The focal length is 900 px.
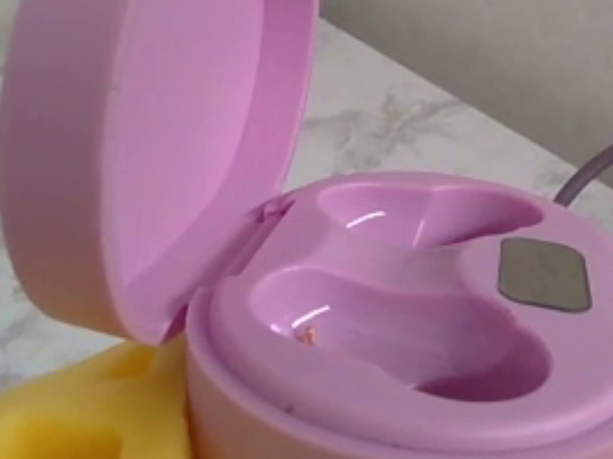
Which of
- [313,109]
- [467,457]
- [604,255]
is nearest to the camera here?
[467,457]

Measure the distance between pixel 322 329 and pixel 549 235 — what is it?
0.03 metres

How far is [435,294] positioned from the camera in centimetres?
8.0

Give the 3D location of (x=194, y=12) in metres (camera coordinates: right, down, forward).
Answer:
(-0.012, -0.023, 0.093)

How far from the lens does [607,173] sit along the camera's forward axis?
81.9 cm

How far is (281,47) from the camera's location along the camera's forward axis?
10.9 centimetres

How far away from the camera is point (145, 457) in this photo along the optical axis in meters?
0.07

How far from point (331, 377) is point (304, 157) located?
0.62m

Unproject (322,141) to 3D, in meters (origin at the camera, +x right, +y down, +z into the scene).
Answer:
(0.014, -0.071, 0.717)

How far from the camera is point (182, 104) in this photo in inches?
3.71

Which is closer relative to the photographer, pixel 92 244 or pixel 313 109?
pixel 92 244

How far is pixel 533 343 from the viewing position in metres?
0.07

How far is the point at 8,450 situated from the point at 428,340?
0.03m

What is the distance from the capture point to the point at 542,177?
0.73 m

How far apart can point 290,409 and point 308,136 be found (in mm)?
654

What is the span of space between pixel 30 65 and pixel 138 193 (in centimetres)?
2.4

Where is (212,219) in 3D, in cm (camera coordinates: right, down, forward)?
(-1.0, -0.1, 10.1)

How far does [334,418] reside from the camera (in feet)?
0.20

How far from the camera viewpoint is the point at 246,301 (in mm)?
75

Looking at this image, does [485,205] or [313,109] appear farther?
[313,109]

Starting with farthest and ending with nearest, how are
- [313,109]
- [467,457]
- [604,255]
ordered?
[313,109] > [604,255] > [467,457]

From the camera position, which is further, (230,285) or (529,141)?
(529,141)
